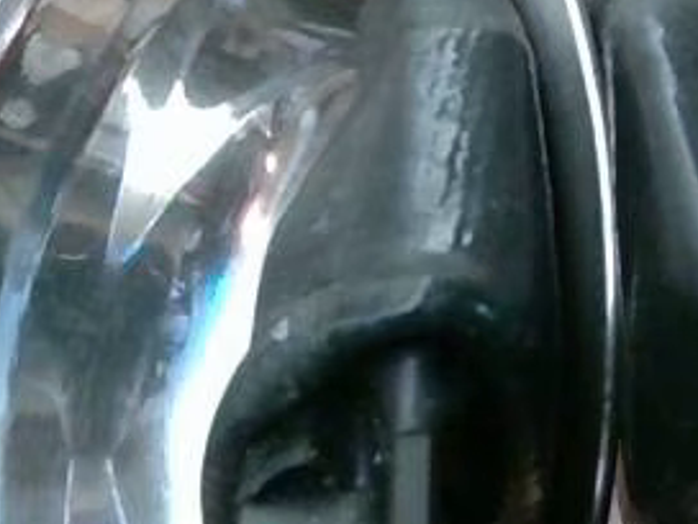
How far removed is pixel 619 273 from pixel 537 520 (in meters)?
0.017

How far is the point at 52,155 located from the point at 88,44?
0.021 meters

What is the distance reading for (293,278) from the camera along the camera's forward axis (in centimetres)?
7.0

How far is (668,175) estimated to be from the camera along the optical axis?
0.197ft

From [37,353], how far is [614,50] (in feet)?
0.471

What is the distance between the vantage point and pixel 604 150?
65 millimetres

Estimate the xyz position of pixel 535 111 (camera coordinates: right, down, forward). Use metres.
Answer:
(0.012, -0.010, 0.066)

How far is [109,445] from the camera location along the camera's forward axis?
184 mm

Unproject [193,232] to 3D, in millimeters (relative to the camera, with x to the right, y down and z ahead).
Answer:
(-25, -6, 179)

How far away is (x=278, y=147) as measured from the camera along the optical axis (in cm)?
17.0

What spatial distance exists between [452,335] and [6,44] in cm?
13.0

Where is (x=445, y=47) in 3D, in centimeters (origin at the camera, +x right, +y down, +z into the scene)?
(0.6, -1.4, 6.6)

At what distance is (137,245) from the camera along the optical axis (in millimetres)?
184

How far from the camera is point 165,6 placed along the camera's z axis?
0.553ft

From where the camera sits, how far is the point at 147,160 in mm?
181

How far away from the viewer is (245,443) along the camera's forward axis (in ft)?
0.228
